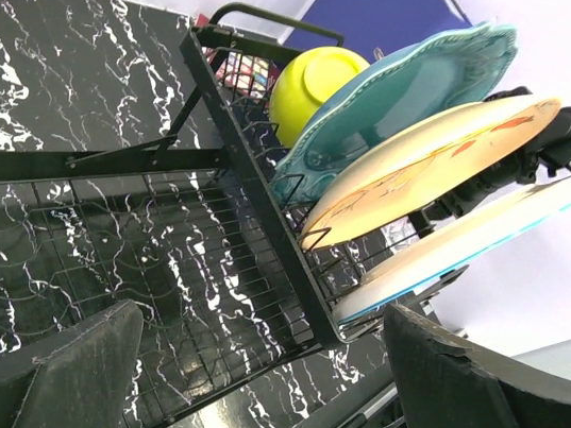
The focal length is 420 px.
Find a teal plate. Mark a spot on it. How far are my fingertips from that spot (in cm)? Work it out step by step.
Where the fingertips would meet: pixel (264, 309), depth: about 14.9 cm
Teal plate: pixel (451, 70), depth: about 30.0 cm
Ahead = object depth - fingertip depth = 30.0 - 14.9 = 15.1 cm
Right of the fingertips: about 13.5 cm
Down from the fingertips: about -15.5 cm
Straight-line distance = sqrt(ahead^2 + right^2 + down^2) = sqrt(15.1^2 + 13.5^2 + (-15.5)^2) = 25.5 cm
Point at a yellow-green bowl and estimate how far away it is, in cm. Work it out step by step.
Pixel: (321, 70)
Opposite edges: (273, 122), (344, 48)
Apparent size = sqrt((344 - 273)^2 + (122 - 48)^2) = 103 px
Real size: about 8.8 cm
Depth = focal length * real size / apparent size = 420 * 8.8 / 103 = 35.9 cm
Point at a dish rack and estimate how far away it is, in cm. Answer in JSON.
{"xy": [42, 238], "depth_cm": 43.0}
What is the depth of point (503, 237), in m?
0.207
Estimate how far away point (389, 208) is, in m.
0.389
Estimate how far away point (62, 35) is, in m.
0.560
